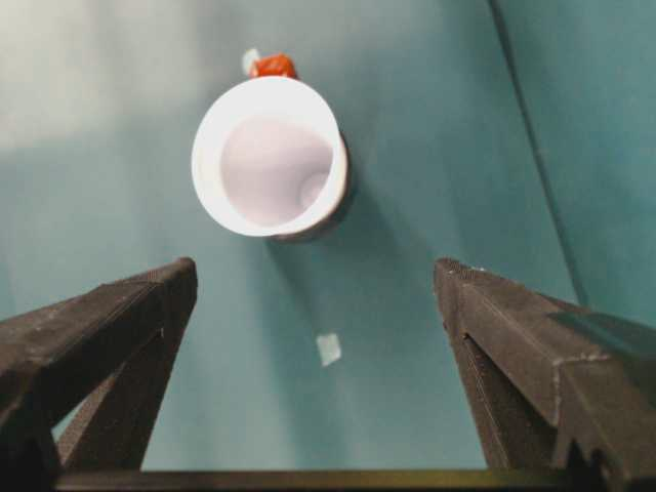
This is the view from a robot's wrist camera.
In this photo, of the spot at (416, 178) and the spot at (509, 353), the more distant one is the spot at (416, 178).
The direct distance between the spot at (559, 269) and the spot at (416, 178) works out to 10.1 cm.
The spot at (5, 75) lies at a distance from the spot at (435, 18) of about 28.1 cm.
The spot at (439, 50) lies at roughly 39.6 cm from the camera.
